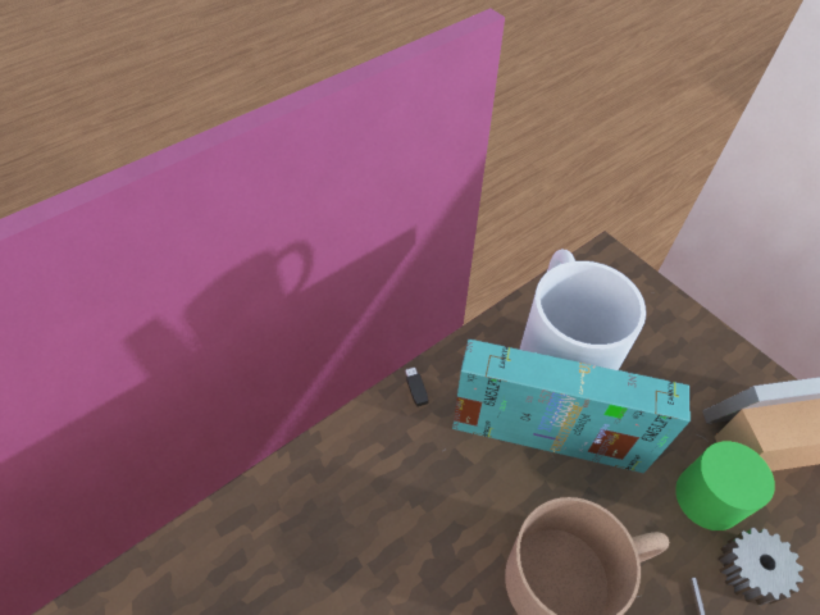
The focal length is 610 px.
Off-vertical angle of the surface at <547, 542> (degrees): 90
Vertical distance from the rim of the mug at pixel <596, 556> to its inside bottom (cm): 5.7
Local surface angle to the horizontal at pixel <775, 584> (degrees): 1
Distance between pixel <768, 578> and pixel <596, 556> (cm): 10.3
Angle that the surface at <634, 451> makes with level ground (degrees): 90
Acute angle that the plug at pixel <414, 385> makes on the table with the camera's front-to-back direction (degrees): 18
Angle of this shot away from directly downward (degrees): 36
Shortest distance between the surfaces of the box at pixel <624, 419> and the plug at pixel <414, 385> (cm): 2.3
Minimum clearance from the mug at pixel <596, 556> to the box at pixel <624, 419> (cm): 5.4
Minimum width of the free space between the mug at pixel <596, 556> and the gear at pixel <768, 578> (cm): 4.7
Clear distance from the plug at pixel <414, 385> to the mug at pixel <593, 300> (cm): 7.4
